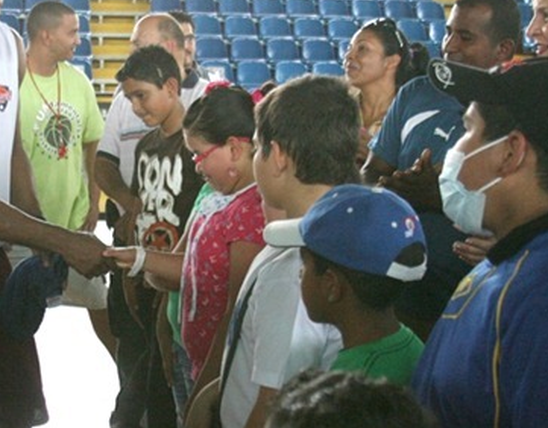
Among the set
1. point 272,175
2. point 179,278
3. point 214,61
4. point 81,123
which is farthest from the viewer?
point 214,61

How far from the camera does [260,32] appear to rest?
39.3ft

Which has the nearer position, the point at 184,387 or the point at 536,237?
the point at 536,237

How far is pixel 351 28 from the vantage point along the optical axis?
12094 millimetres

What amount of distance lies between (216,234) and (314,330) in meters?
0.52

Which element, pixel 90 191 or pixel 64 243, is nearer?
pixel 64 243

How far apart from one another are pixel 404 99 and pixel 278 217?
94cm

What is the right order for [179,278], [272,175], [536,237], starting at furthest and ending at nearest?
[179,278], [272,175], [536,237]

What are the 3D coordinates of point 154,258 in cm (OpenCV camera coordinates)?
(-31, 12, 261)

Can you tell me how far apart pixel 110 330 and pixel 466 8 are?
7.45 ft

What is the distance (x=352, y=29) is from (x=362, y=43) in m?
8.86

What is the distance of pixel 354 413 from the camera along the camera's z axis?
4.08 ft

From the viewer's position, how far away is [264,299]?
74.2 inches

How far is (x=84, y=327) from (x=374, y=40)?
10.6 ft

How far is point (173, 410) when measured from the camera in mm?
3076

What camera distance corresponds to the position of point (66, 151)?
430 cm

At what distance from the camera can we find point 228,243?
7.64 ft

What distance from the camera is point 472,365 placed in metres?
1.40

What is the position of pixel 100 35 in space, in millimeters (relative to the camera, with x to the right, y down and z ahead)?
(-2075, -2135, 12191)

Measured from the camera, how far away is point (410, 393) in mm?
1304

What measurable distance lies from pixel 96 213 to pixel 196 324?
2353 mm

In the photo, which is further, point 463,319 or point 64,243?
point 64,243

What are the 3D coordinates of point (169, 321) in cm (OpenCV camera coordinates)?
(-30, 30, 285)
